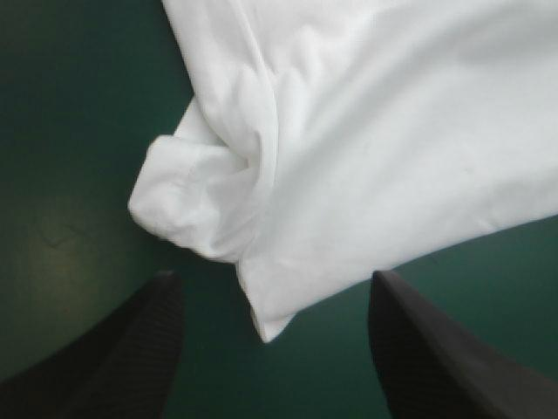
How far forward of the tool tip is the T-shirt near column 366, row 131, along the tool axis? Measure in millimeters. Approximately 149 mm.
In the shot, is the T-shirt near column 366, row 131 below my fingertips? No.
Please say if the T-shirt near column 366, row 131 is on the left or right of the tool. Right.
